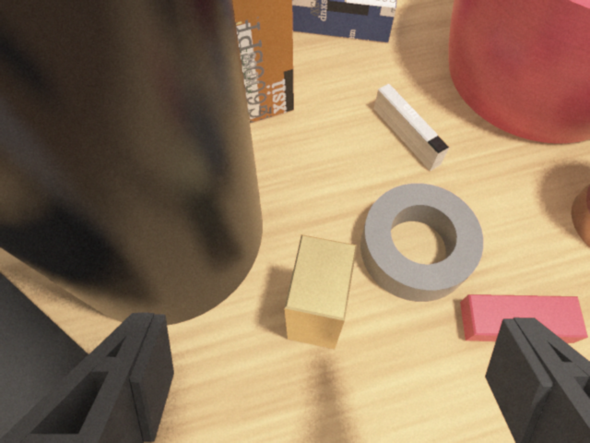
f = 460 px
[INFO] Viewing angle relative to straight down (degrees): 26°
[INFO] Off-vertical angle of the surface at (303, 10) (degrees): 0°
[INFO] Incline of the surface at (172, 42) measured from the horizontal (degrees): 90°
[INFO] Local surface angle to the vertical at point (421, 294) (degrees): 0°
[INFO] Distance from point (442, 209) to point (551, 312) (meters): 0.068 meters
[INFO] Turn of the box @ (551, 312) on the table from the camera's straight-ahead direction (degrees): 88°
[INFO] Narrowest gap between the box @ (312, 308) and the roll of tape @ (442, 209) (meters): 0.015 meters
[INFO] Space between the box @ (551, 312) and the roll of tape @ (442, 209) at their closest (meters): 0.006 meters
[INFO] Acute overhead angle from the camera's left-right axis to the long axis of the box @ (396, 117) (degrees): 58°
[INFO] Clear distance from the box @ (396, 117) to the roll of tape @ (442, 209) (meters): 0.021 meters
